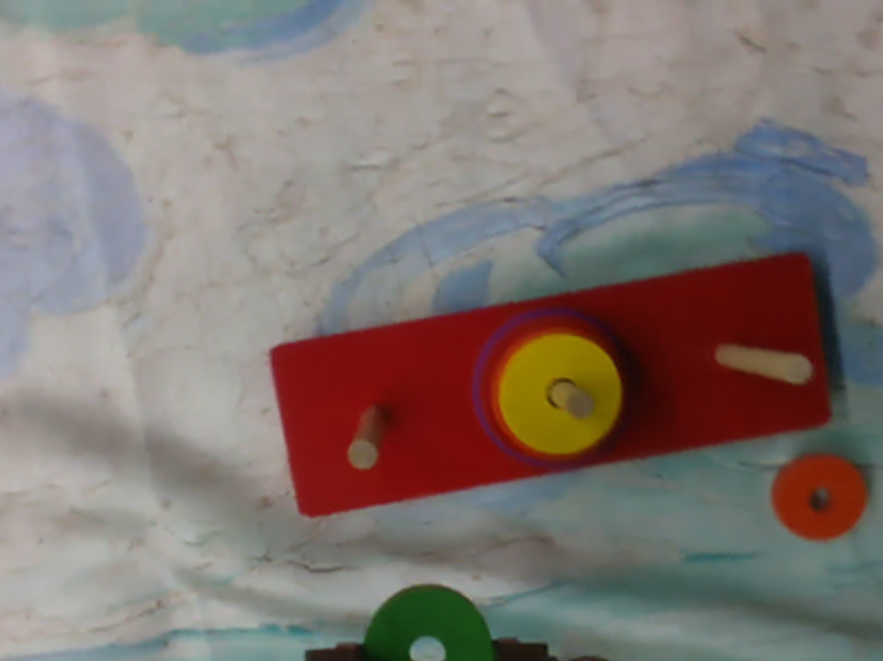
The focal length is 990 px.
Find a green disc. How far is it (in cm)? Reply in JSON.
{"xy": [429, 613], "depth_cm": 16.8}
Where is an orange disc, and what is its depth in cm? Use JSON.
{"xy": [820, 484], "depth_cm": 33.7}
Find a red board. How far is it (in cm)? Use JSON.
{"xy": [400, 365], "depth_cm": 32.6}
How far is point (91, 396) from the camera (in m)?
0.33
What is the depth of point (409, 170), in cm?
33.0
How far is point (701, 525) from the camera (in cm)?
34.2
